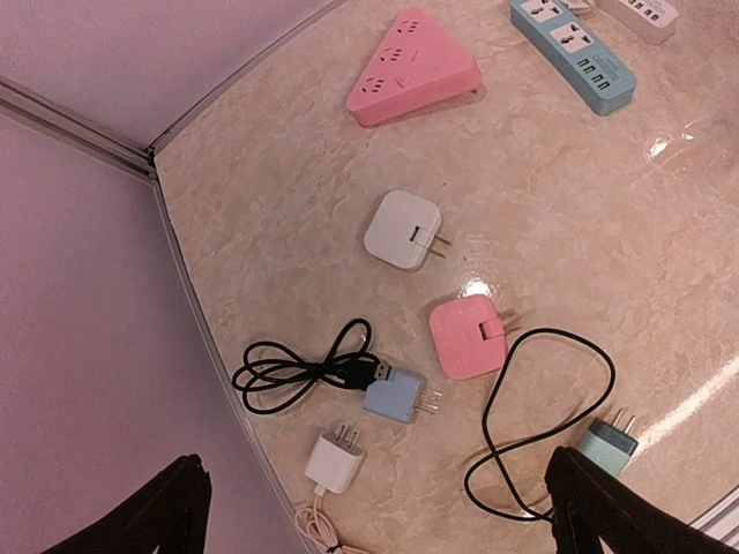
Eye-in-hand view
the pink charger at pixel column 468, row 331 grasp width: 6 cm
the pink charger at pixel column 468, row 331 camera depth: 33 cm
lens-to-pink power strip at pixel column 419, row 68 distance: 35 cm
est. distance the pink power strip at pixel column 419, row 68 to the pink charger at pixel column 468, row 331: 25 cm
width across the white charger at pixel column 404, row 227: 6 cm
